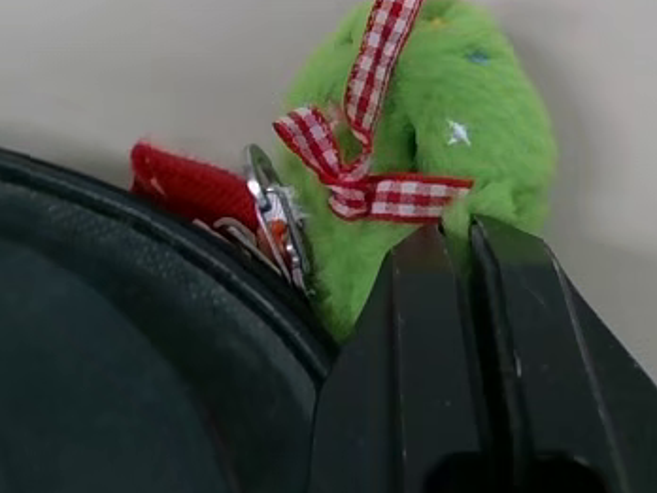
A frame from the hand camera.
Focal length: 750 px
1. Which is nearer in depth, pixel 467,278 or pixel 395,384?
pixel 395,384
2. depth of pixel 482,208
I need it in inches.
approximately 3.8 in
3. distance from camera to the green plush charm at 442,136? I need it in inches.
approximately 3.9 in
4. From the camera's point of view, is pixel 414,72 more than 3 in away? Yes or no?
yes
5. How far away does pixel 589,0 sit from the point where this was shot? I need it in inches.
approximately 4.6 in
